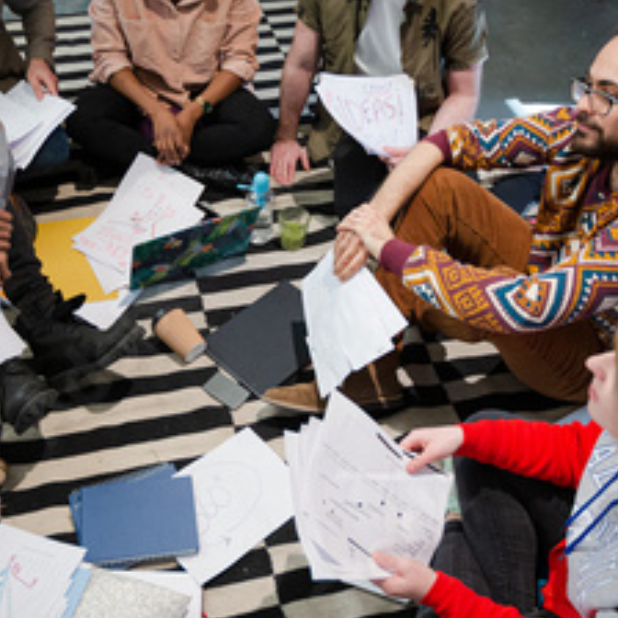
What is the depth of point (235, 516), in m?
1.673
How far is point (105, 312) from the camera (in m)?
2.117
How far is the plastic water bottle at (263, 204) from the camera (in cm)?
236.4
